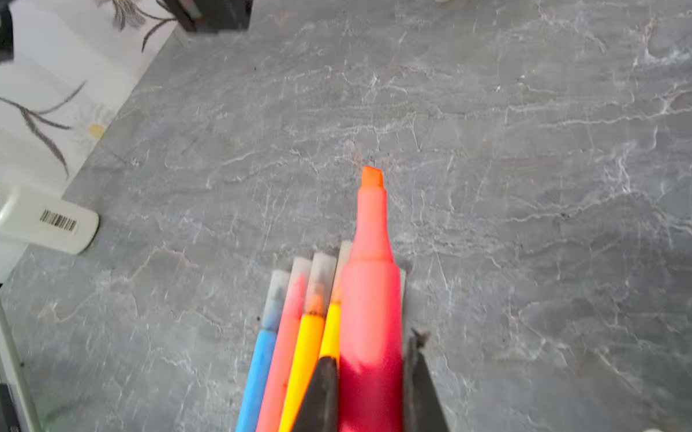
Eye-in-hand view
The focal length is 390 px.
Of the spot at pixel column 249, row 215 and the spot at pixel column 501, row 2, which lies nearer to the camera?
The spot at pixel column 501, row 2.
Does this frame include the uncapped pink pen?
Yes.
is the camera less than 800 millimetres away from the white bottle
Yes.
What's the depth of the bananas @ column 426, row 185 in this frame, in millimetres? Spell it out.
Bananas not found.
